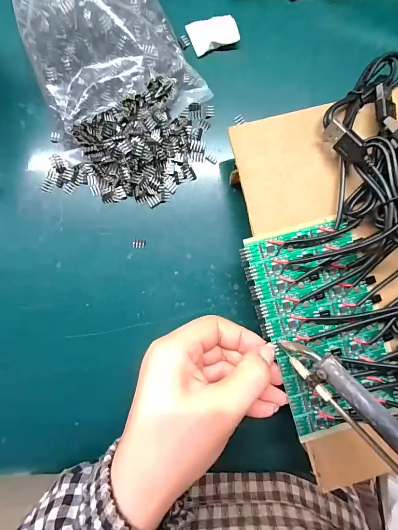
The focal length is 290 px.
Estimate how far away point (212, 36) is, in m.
0.240
